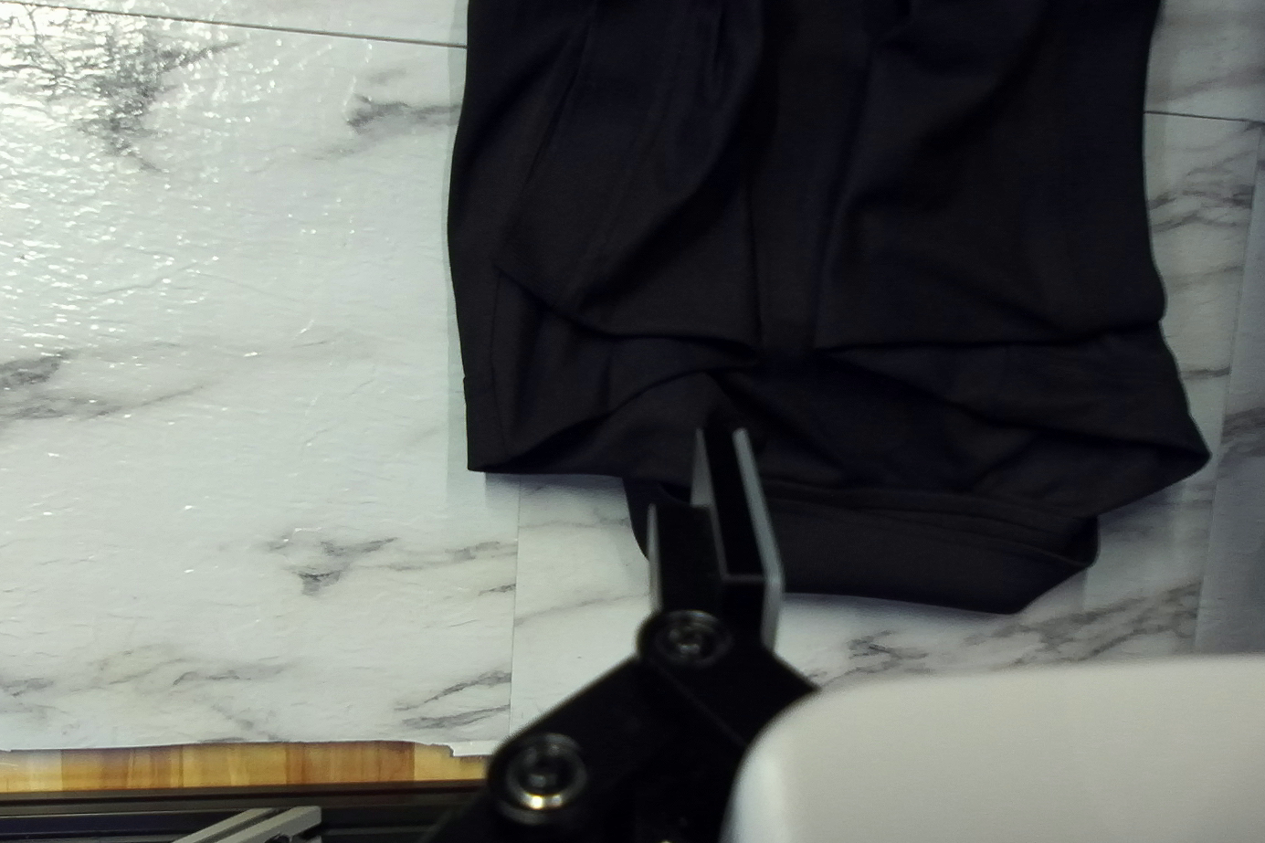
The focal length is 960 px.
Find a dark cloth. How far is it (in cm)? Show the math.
Pixel: (801, 237)
Opposite edges: (454, 281), (1160, 281)
Size in the image = 1160 - 454 = 706 px
Actual size ~ 27.8 cm
Distance from the camera = focal length * actual size / size in the image = 960 * 27.8 / 706 = 37.8 cm
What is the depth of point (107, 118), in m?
0.344
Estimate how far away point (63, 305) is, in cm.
35.0
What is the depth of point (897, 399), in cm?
38.4
